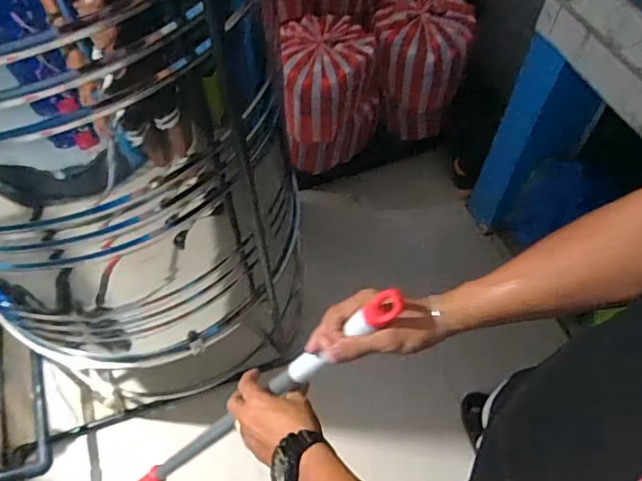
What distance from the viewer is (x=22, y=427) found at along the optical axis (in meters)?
1.426

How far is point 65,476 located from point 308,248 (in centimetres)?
96.4

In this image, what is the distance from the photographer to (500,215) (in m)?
1.652

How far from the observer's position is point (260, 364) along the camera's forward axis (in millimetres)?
1508

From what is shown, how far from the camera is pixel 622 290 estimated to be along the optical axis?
1.575 ft

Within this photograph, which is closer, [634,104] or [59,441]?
[634,104]

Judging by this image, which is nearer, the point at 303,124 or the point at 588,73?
the point at 588,73

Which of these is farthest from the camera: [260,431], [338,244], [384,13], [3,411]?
[338,244]

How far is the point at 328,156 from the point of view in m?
1.713

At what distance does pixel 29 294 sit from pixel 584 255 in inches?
37.13

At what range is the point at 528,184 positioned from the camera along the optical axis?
1.549m

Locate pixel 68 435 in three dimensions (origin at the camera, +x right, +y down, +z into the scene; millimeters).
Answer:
(-693, 535, 1449)

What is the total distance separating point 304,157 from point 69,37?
115.0 cm

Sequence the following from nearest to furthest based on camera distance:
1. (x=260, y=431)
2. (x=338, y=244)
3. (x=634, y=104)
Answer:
(x=260, y=431)
(x=634, y=104)
(x=338, y=244)

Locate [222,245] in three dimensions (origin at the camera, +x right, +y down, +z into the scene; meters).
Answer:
(-0.187, 0.008, 0.998)

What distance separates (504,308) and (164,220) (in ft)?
1.718

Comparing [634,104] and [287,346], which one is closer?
[634,104]

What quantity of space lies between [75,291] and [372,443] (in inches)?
35.77

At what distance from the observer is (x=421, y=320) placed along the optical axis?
0.568m

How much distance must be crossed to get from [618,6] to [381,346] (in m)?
0.999

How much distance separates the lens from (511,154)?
151.1cm

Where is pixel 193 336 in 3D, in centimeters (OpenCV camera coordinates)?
(-27.8, 20.8, 115.3)

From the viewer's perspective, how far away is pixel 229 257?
1.018m
